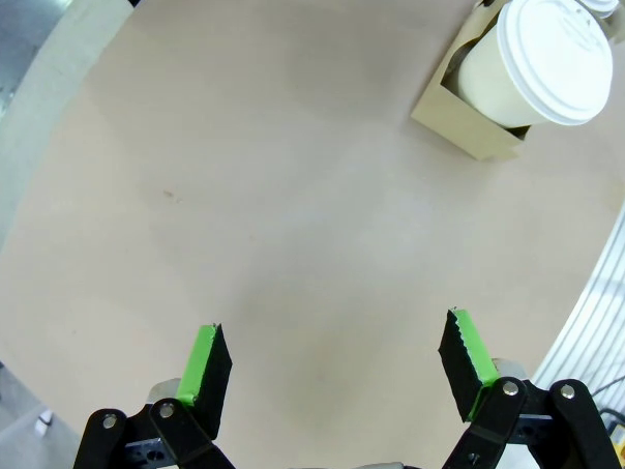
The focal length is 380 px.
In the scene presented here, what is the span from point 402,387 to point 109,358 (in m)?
0.31

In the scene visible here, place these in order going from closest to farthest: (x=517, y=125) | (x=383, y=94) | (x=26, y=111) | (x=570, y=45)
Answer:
(x=570, y=45)
(x=517, y=125)
(x=383, y=94)
(x=26, y=111)

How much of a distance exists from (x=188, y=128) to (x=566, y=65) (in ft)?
1.06

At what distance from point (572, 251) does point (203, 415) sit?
15.99 inches

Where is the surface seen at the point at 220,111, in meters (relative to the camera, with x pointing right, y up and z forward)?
(-0.089, 0.120, 0.346)

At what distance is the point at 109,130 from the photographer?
1.142 ft

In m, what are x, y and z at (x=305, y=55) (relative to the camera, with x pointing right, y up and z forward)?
(-0.007, 0.177, 0.343)

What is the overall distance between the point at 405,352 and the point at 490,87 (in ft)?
0.83

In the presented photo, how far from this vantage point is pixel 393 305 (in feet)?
1.15

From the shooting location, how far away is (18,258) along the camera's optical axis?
354 millimetres

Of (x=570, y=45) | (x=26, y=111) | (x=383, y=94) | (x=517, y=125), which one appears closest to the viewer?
(x=570, y=45)

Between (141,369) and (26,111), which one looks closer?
(141,369)

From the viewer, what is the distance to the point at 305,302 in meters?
0.35

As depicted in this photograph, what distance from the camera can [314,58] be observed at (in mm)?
343

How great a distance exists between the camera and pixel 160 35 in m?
0.34

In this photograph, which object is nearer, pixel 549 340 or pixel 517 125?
pixel 517 125

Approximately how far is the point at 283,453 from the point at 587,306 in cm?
51.2

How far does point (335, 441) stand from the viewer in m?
0.35

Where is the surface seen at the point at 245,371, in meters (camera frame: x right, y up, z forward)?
(-0.066, -0.136, 0.353)

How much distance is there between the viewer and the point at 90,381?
35.6 centimetres

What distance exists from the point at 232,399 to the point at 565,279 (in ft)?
1.25

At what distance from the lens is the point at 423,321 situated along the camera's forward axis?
1.148 ft

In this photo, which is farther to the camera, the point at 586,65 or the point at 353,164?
the point at 353,164
